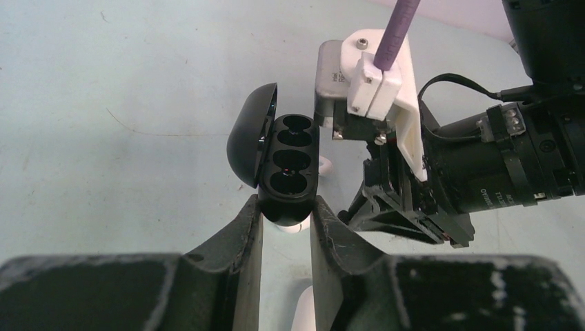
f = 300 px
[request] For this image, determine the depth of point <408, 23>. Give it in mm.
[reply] roughly 98 mm
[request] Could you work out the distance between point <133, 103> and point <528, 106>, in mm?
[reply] roughly 309 mm
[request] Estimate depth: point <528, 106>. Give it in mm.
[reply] roughly 150 mm
